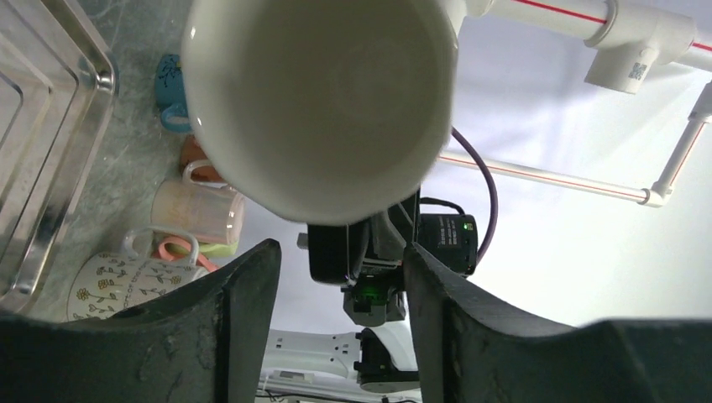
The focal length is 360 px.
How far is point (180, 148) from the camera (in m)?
0.59
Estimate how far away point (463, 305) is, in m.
0.08
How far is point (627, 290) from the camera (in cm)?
102.3
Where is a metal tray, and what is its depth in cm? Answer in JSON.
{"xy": [58, 66], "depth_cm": 29.6}
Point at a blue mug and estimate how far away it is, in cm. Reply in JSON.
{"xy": [169, 90], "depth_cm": 47.3}
